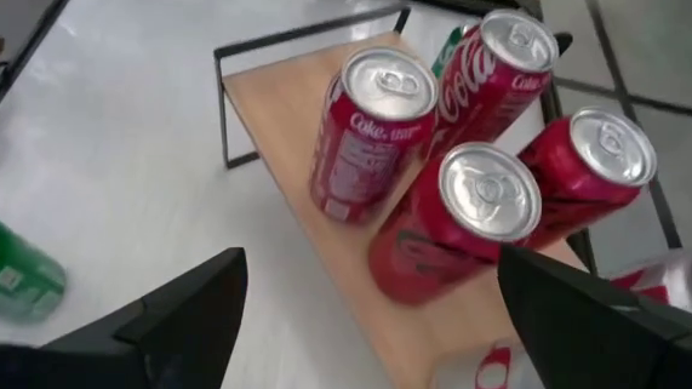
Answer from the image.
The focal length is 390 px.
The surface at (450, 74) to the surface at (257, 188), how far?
It's about 274 mm.
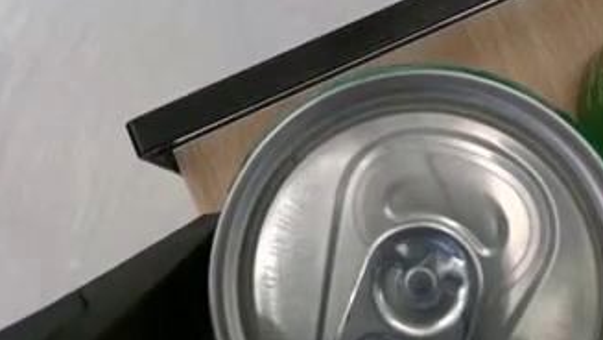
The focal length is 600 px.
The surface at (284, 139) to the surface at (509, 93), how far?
It's about 32 mm.
